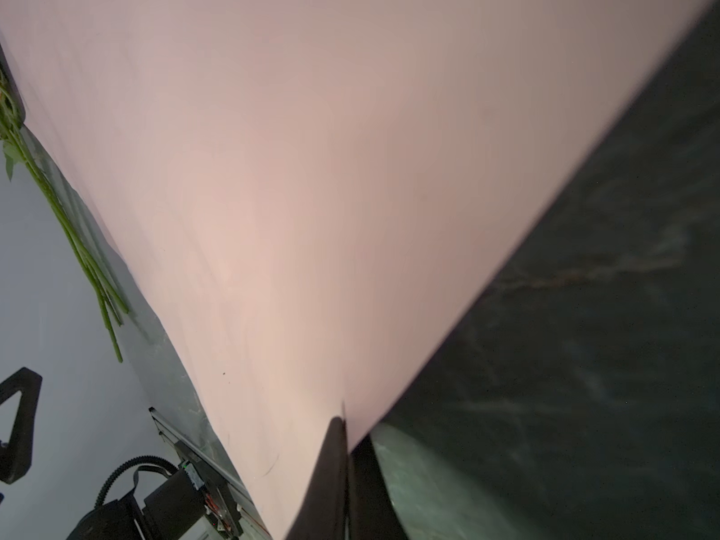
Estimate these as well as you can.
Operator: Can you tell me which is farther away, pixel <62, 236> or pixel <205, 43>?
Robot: Pixel <62, 236>
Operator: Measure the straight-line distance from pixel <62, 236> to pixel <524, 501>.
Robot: Roughly 30.0 inches
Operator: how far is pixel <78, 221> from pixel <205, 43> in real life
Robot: Roughly 18.8 inches
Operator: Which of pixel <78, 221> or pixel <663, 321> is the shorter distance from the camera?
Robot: Pixel <663, 321>
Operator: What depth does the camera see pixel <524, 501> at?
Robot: Roughly 3.0 inches
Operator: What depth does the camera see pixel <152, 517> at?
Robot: Roughly 13.6 inches
